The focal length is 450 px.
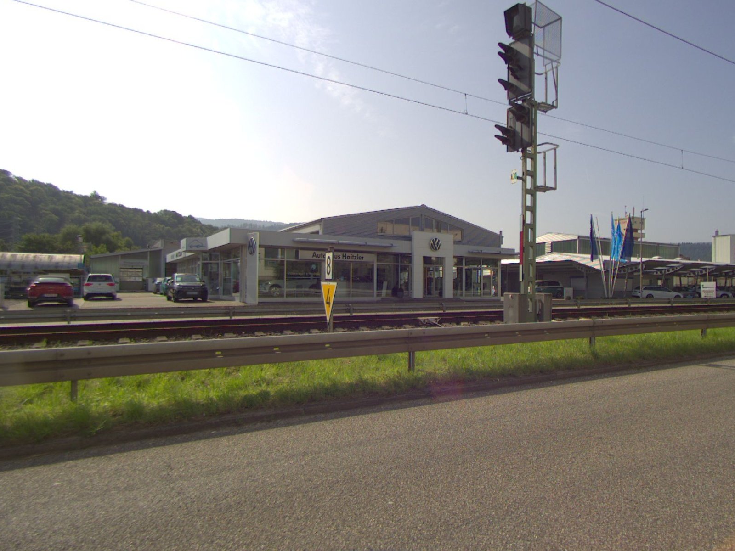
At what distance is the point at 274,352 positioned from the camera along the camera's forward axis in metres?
5.36

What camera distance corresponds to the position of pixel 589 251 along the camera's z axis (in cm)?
4256

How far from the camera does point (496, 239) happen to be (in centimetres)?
3692

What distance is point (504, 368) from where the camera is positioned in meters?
6.54

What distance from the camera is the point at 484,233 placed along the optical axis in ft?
119

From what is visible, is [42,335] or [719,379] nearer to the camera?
[719,379]

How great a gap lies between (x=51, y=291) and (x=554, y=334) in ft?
76.9

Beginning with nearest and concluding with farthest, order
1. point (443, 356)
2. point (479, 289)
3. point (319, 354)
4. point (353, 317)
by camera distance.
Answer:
point (319, 354), point (443, 356), point (353, 317), point (479, 289)

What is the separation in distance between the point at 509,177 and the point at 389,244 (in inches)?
794

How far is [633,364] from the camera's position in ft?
25.2

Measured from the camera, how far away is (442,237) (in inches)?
1272

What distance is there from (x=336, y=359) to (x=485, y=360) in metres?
2.28

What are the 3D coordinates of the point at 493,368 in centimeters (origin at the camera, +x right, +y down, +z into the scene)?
(182, 129, 646)

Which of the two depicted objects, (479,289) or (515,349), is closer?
(515,349)

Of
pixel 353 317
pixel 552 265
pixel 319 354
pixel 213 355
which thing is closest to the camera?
pixel 213 355

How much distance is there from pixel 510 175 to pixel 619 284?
4354 centimetres

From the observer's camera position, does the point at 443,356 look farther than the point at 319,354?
Yes

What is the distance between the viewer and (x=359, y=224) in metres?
30.5

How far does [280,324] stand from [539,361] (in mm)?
5662

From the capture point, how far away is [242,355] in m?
5.20

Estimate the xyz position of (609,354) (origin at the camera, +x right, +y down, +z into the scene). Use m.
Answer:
(4.18, 1.31, 7.65)

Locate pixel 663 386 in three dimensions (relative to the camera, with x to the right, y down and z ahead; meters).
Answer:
(4.19, 1.51, 6.26)

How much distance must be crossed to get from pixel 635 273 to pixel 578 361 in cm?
4838
